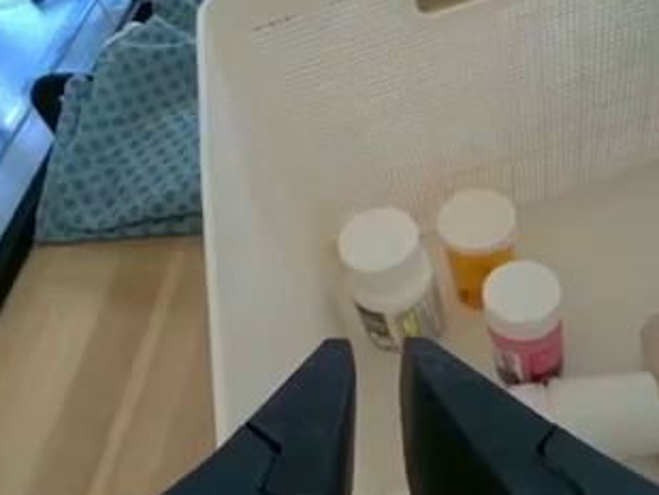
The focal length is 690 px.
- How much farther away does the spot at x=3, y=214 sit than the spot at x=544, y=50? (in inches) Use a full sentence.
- The extra depth of the spot at x=3, y=214 over the spot at x=544, y=50 is 67.6 inches.
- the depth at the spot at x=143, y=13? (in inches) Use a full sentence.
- The scene depth at the spot at x=143, y=13 is 31.0 inches.
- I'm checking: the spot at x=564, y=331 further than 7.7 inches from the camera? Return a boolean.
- true
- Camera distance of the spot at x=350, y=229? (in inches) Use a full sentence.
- The z-distance from the camera to the spot at x=350, y=229 is 15.3 inches.
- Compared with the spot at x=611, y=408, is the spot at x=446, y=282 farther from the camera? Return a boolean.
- true
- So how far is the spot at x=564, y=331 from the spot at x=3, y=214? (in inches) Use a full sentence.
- distance from the spot at x=564, y=331 to the spot at x=3, y=214 is roughly 81.6 inches
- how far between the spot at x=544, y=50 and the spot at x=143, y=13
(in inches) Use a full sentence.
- Taking depth into account, the spot at x=544, y=50 and the spot at x=143, y=13 are 21.1 inches apart.
